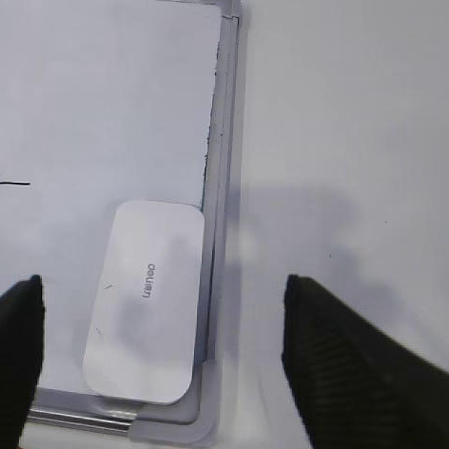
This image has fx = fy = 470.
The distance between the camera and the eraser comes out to 27.9 cm.
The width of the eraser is 6.1 cm.
